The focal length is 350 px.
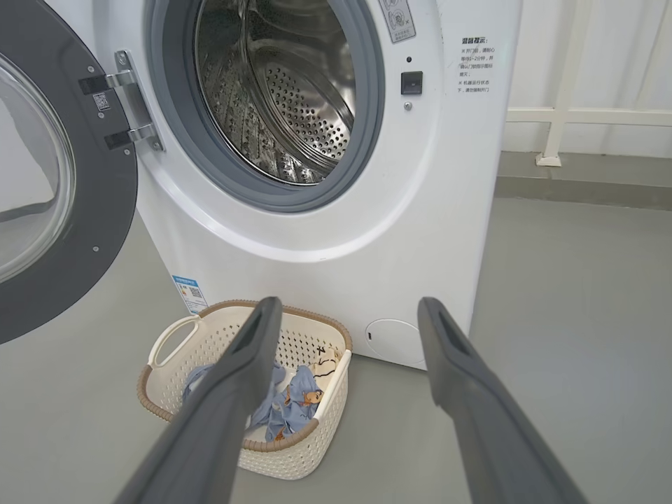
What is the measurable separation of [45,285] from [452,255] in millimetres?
516

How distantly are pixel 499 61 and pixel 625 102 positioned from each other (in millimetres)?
918

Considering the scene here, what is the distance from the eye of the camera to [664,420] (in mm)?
461

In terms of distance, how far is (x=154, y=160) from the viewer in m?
0.525

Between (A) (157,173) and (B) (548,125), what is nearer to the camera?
(A) (157,173)

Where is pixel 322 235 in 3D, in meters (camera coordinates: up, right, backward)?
(0.024, -0.020, -0.492)

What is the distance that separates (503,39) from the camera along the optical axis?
0.277 m

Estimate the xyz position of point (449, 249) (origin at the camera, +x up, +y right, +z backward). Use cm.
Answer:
(0.3, 13.2, -40.7)

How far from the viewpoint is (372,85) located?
35.0 cm

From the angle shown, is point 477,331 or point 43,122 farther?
point 477,331

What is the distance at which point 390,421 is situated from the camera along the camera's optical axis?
0.512m

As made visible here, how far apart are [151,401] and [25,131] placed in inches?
13.88

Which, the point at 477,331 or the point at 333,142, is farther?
the point at 333,142

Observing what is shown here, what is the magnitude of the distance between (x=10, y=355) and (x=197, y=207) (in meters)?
0.576

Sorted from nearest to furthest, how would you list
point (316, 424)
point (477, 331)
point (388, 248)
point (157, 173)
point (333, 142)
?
1. point (316, 424)
2. point (388, 248)
3. point (157, 173)
4. point (477, 331)
5. point (333, 142)

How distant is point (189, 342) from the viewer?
544 mm

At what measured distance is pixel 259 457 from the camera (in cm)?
39.8

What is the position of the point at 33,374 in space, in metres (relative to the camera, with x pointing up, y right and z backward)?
(-0.242, -0.594, -0.666)

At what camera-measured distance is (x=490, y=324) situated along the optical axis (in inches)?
25.24

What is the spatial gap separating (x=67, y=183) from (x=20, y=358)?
1.739 feet

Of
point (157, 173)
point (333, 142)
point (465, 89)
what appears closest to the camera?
point (465, 89)

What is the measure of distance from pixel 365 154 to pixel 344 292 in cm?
21.3

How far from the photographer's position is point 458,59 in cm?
29.7
